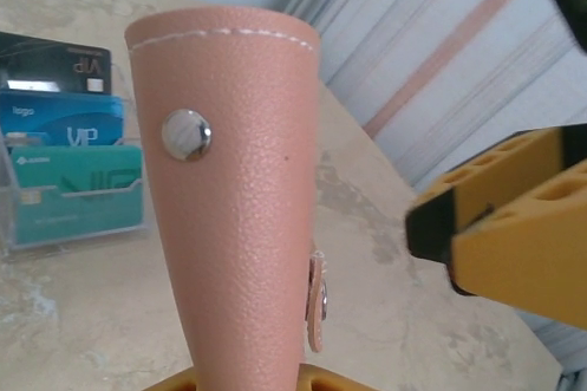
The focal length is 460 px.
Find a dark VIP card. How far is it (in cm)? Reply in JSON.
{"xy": [15, 62], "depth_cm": 28.6}
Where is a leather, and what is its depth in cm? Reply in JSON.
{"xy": [234, 209], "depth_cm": 5.9}
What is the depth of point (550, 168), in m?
0.159
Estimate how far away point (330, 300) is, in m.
0.420
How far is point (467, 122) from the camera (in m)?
0.696
